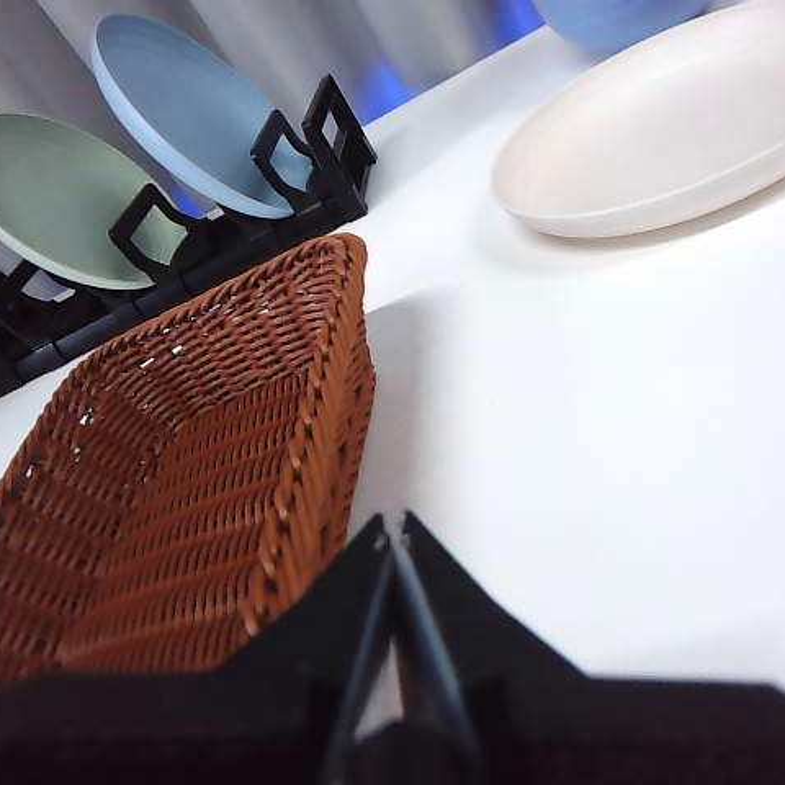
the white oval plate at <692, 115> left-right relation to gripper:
right
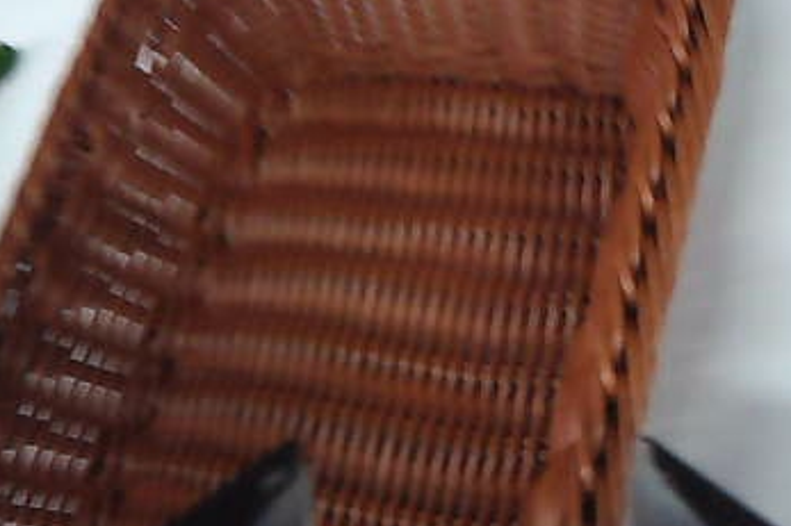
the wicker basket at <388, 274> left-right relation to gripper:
left
